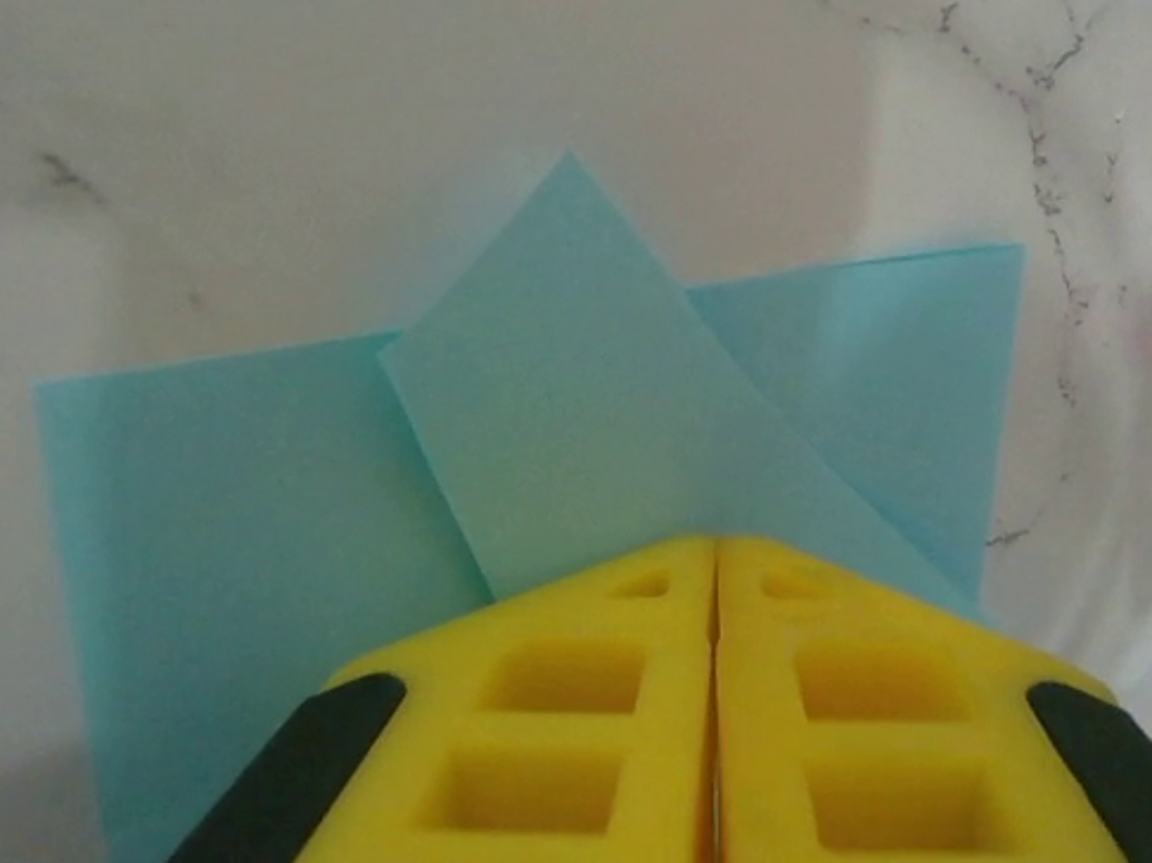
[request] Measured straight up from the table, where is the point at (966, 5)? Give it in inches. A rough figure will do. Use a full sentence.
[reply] The point at (966, 5) is 0 inches above the table.
